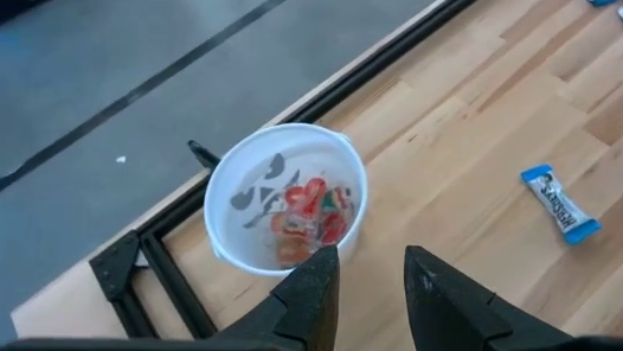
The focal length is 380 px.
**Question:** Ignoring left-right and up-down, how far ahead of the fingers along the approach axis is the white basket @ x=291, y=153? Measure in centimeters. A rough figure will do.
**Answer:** 30cm

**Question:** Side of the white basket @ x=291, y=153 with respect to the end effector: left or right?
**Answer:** Left

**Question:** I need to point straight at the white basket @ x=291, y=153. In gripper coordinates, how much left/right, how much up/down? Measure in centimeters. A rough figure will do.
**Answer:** 6cm left and 4cm down

